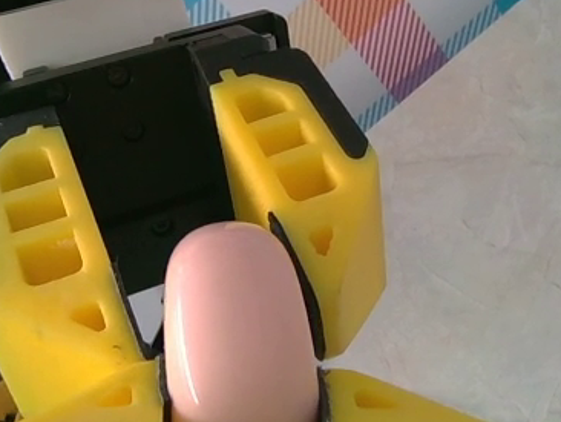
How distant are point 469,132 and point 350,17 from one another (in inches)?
8.69

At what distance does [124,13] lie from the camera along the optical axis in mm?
151

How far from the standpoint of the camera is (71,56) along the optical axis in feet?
0.503

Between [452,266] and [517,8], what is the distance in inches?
14.02

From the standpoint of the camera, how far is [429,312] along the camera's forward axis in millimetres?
531

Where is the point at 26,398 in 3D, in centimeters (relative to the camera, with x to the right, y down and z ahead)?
(-4.3, 3.2, 10.2)

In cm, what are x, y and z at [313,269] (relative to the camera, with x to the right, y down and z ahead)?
(0.6, 1.0, 10.5)

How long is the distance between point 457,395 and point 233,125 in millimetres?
401

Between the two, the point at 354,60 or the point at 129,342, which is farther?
the point at 354,60

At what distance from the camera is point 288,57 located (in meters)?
0.142

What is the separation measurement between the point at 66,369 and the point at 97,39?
0.295 ft

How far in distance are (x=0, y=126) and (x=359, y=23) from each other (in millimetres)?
673

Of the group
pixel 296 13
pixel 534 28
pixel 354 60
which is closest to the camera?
pixel 534 28

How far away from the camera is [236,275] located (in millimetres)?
81

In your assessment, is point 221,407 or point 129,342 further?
point 129,342

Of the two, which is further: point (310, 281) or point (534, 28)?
point (534, 28)

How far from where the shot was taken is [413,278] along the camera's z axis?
566 millimetres

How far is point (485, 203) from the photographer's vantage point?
56.5 cm

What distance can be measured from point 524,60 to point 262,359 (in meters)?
0.655

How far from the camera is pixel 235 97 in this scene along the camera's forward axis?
131 mm

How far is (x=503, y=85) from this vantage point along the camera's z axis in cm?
64.8

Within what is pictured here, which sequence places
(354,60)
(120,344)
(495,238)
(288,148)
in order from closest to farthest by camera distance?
(120,344)
(288,148)
(495,238)
(354,60)

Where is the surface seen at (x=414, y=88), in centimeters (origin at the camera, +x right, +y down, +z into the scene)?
(18.1, -16.7, 81.9)
